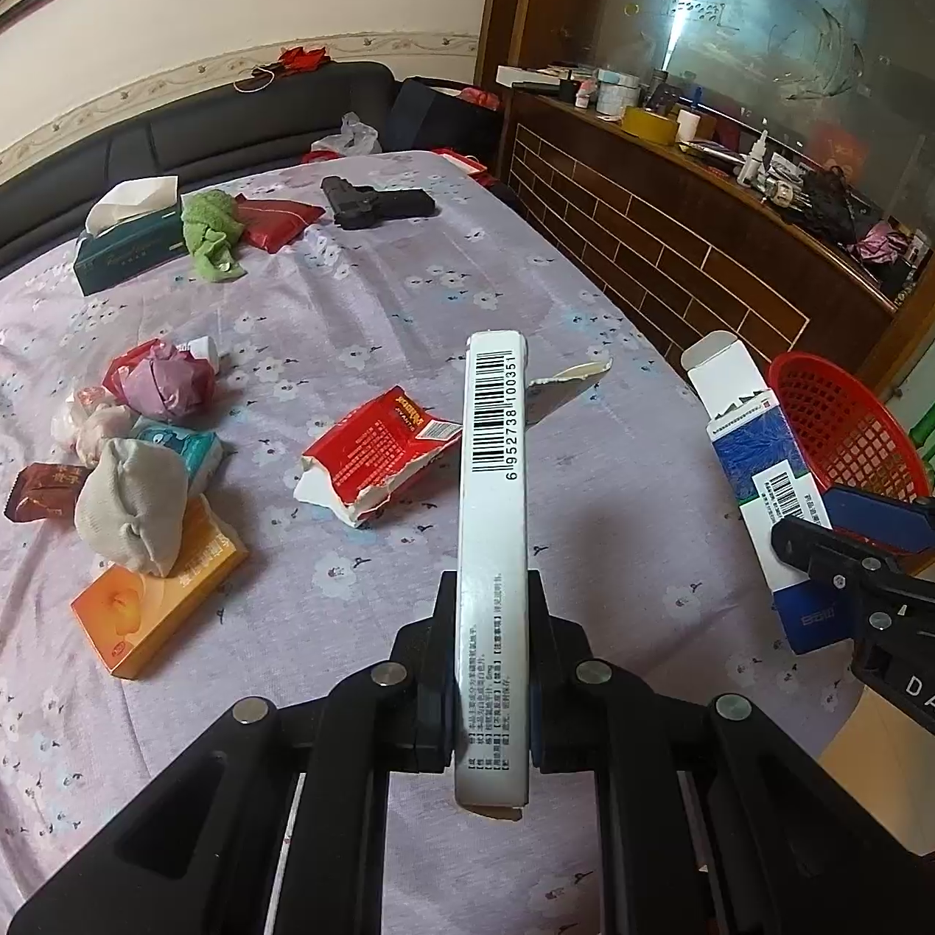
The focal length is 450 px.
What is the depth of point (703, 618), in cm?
22.3
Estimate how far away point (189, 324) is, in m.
0.301
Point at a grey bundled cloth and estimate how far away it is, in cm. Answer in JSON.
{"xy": [130, 512], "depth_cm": 15.0}
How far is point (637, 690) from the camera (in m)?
0.071
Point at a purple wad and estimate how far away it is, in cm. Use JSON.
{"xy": [170, 383], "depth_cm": 22.2}
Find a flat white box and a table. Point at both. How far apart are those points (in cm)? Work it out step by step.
Flat white box: at (492, 552), depth ≈ 8.8 cm
Table: at (362, 324), depth ≈ 32.9 cm
Difference across the image ≈ 16.2 cm
Depth difference = 32.9 − 8.8 = 24.1 cm
Straight-line distance = √(difference across the image² + depth difference²) = √(16.2² + 24.1²) = 29.0 cm
